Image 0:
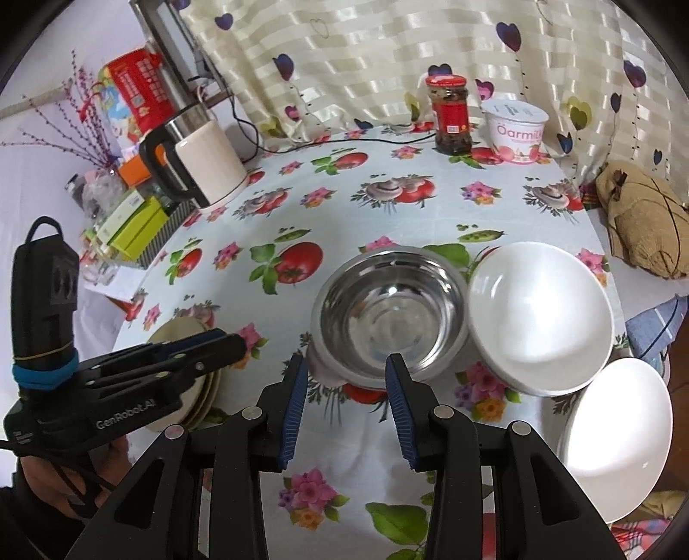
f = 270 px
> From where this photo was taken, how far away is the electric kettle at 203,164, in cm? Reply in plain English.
The electric kettle at 203,164 lies at roughly 43.6 centimeters from the camera.
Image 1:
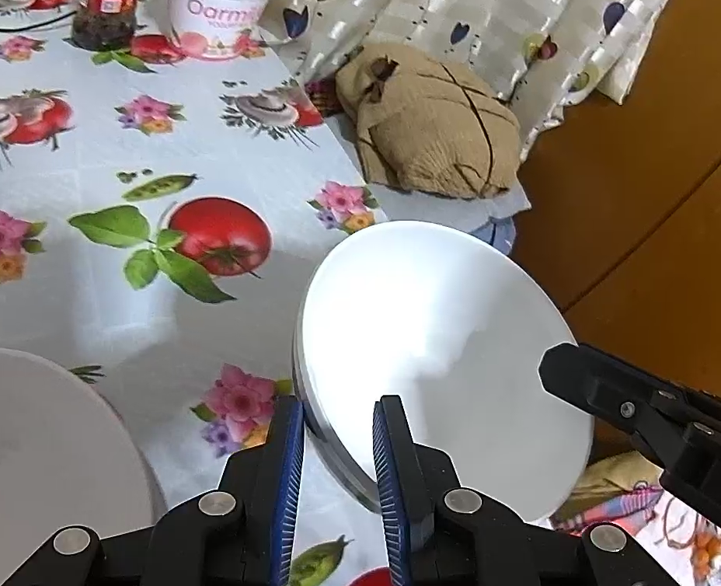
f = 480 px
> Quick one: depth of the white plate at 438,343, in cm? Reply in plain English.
Measured from the camera, the white plate at 438,343 is 18.5 centimeters away.
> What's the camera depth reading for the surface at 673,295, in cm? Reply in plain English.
The distance from the camera to the surface at 673,295 is 75.9 centimeters.
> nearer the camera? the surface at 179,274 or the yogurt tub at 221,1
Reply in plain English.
Checking the surface at 179,274 against the yogurt tub at 221,1, the one with less depth is the surface at 179,274.
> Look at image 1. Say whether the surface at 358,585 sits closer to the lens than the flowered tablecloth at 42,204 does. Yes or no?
yes
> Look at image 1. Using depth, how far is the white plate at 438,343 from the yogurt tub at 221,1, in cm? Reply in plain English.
In the real scene, the white plate at 438,343 and the yogurt tub at 221,1 are separated by 36.7 centimeters, point to point.
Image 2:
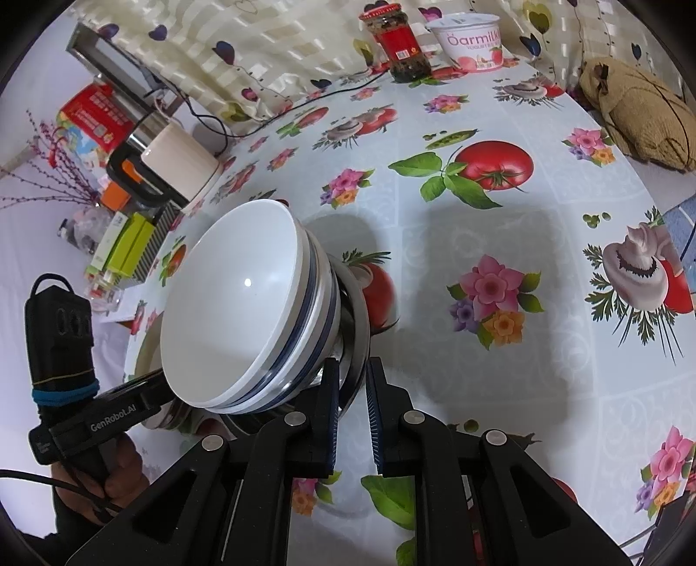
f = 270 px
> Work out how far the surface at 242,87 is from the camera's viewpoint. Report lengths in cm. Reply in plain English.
The surface at 242,87 lies at roughly 45.1 centimeters from the camera.
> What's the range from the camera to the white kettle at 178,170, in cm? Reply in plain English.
From the look of it, the white kettle at 178,170 is 42.4 centimeters from the camera.
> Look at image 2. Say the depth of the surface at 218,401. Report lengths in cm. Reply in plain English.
The surface at 218,401 is at a depth of 10.1 centimeters.
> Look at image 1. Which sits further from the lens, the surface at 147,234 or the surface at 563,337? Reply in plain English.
Depth comparison of the surface at 563,337 and the surface at 147,234: the farther is the surface at 147,234.
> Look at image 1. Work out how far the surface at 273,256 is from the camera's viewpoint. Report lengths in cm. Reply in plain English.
Along the camera's viewing axis, the surface at 273,256 is 30.5 centimeters out.
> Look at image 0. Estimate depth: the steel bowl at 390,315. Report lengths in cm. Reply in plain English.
The distance between the camera and the steel bowl at 390,315 comes out to 24.2 centimeters.
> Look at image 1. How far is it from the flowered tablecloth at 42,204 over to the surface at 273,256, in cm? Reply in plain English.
In the real scene, the flowered tablecloth at 42,204 and the surface at 273,256 are separated by 15.7 centimeters, point to point.
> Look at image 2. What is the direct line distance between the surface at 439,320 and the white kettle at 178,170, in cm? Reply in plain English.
The straight-line distance between the surface at 439,320 and the white kettle at 178,170 is 55.5 centimeters.
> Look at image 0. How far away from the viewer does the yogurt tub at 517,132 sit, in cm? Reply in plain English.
The z-distance from the camera to the yogurt tub at 517,132 is 27.3 centimeters.
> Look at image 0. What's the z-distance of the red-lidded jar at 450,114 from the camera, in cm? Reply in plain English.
The depth of the red-lidded jar at 450,114 is 31.3 centimeters.
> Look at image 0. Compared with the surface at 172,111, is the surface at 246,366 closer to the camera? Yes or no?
yes
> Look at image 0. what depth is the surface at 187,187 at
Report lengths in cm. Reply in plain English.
The image puts the surface at 187,187 at a depth of 45.7 centimeters.
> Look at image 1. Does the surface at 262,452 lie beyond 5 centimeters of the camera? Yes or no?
yes
